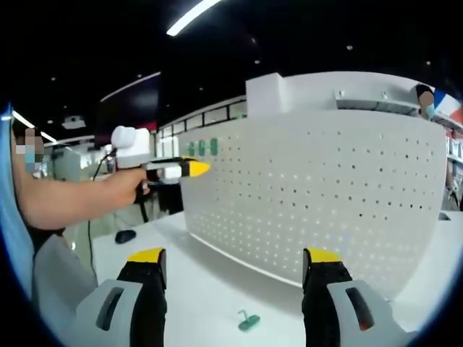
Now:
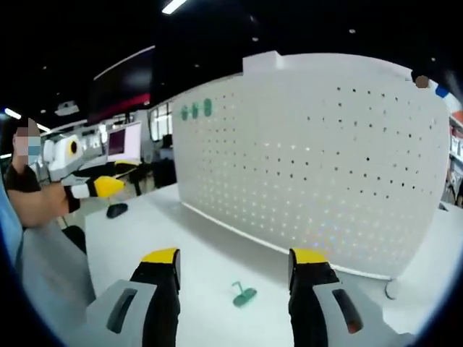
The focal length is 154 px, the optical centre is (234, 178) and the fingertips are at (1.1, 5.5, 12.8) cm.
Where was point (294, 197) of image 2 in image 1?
[296, 224]
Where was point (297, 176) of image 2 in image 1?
[299, 204]
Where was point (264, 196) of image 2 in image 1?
[268, 224]
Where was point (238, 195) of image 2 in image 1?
[243, 223]
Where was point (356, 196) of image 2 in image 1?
[356, 220]
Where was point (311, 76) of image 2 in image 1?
[312, 116]
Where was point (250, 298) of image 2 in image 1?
[254, 323]
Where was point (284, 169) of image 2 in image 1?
[287, 198]
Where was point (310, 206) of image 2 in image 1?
[312, 232]
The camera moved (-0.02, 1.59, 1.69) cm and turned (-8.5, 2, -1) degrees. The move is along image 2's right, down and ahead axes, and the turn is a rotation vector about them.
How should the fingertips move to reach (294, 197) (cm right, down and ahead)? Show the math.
Match in image 1: (296, 224)
Lens distortion: small
With the camera's turn undone = (296, 224) rotated by (8.5, -2, 1) degrees = (287, 201)
Disparity in x = 287 − 294 = -7 px, too small to triangulate
Depth by eye ≈ 26.4 cm
Right of the camera ≈ 10.9 cm
Down from the camera ≈ 3.4 cm
Offset = (right, down, depth) − fingertips = (10.9, 3.4, 26.4) − (1.1, 5.5, 12.8) = (9.8, -2.1, 13.6) cm
Between the fingers? no
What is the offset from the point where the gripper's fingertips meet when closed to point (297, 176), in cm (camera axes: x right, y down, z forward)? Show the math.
Match in image 1: (299, 204)
Lens distortion: small
With the camera's turn undone = (299, 204) rotated by (8.5, -2, 1) degrees = (292, 182)
Disparity in y = 182 − 176 = 6 px, too small to triangulate
Depth by eye ≈ 25.0 cm
Right of the camera ≈ 10.9 cm
Down from the camera ≈ -0.5 cm
Offset = (right, down, depth) − fingertips = (10.9, -0.5, 25.0) − (1.1, 5.5, 12.8) = (9.8, -6.0, 12.2) cm
Between the fingers? no
